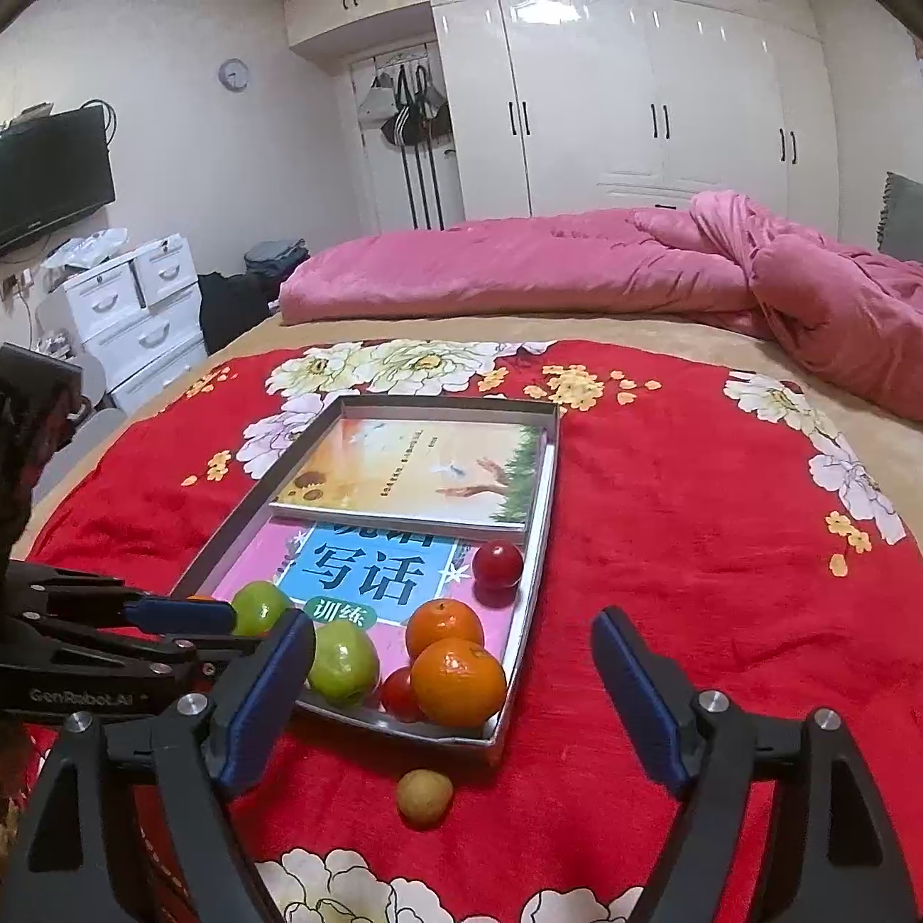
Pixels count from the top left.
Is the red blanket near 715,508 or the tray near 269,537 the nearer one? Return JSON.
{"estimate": "red blanket"}

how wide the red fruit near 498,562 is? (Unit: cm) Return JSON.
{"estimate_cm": 2.9}

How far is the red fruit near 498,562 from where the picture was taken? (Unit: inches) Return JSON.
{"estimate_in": 9.9}

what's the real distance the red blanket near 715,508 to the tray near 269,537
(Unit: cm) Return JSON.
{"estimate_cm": 34.0}

